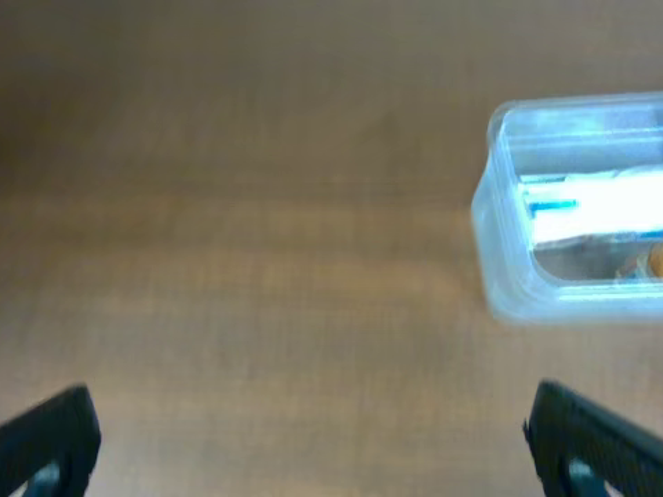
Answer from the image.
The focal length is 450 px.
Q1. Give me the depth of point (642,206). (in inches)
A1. Roughly 13 in.

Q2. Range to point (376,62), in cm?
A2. Roughly 45 cm.

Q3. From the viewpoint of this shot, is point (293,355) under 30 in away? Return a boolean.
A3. True

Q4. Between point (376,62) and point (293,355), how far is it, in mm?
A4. Roughly 300 mm.

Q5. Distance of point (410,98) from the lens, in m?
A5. Roughly 0.43 m.

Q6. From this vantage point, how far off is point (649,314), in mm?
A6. Roughly 341 mm.

